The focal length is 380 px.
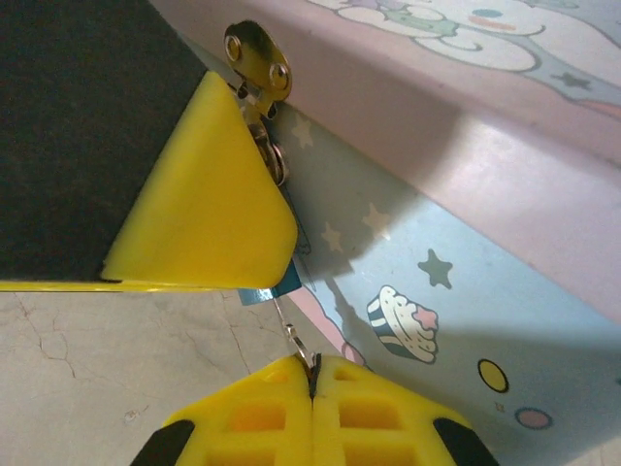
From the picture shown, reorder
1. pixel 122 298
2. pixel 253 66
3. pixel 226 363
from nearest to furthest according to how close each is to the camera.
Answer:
pixel 253 66, pixel 226 363, pixel 122 298

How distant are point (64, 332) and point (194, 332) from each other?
0.228 ft

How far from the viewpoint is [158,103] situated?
5.2 cm

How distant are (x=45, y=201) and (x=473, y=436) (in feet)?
0.224

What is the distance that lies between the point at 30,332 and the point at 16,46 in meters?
0.193

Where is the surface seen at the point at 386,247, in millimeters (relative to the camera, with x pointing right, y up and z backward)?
(13, -2, -62)

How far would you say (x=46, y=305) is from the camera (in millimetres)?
194

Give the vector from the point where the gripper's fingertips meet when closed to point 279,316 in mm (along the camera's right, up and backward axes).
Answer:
(-13, 0, -69)

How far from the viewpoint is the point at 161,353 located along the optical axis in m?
0.167

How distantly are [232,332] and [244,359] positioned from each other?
0.013 metres

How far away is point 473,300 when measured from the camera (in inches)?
2.07

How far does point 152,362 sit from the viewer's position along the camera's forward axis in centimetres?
16.6

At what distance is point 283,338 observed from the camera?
159mm

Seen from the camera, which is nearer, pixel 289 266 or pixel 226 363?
pixel 289 266

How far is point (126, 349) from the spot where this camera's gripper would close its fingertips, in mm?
116

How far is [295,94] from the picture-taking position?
0.062m

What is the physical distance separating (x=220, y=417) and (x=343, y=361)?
0.104ft

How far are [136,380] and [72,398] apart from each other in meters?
0.031

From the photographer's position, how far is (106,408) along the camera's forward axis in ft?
0.524

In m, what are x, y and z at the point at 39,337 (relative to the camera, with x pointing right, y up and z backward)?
(-0.131, -0.051, -0.185)

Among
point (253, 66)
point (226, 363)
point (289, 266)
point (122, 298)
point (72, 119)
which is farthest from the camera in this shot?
point (122, 298)

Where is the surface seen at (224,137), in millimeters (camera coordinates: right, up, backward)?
(-12, 15, -58)

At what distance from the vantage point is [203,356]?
0.162m

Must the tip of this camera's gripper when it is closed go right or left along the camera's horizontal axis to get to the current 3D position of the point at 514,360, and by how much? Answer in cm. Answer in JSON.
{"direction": "right", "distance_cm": 2.7}

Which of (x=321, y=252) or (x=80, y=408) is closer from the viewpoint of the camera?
(x=321, y=252)

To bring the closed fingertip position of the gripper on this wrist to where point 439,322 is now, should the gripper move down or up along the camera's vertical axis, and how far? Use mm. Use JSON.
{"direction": "up", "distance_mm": 21}

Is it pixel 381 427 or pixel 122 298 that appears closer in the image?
pixel 381 427
